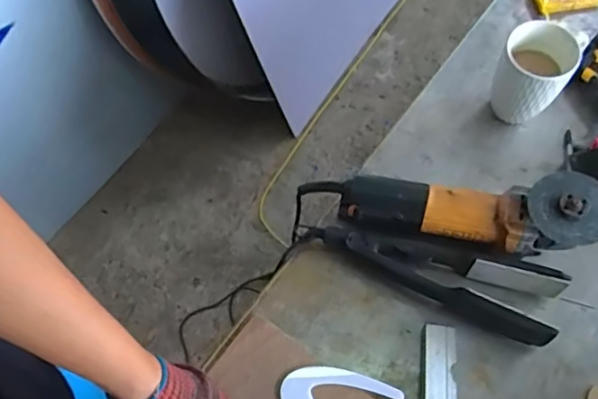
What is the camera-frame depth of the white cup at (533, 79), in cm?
70.2
